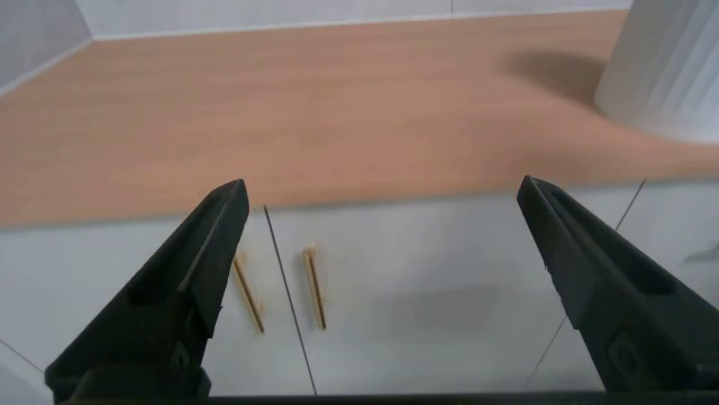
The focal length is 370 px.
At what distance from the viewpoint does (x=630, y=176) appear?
0.36 m

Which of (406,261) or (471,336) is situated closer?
(406,261)

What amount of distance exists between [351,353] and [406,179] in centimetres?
36.5

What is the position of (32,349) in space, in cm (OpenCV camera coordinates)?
(-43.1, 18.9, 47.4)

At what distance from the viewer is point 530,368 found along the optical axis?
73.8cm

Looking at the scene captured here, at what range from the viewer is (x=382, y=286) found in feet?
1.51

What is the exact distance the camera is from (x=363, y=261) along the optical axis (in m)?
0.42

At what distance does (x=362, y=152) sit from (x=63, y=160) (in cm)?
33.4

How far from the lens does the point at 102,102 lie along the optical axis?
519 mm

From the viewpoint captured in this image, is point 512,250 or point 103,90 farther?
point 103,90

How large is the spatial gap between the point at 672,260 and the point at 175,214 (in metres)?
0.63

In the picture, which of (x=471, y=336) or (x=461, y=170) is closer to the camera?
(x=461, y=170)

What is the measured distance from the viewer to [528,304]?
539 millimetres

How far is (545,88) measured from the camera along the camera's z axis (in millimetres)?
508

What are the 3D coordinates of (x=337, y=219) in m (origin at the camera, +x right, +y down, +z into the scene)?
(-0.022, 0.014, 0.363)

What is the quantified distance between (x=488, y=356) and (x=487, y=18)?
0.71m

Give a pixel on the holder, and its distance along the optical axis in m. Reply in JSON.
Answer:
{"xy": [669, 68], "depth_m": 0.368}

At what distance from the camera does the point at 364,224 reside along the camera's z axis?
1.219 ft
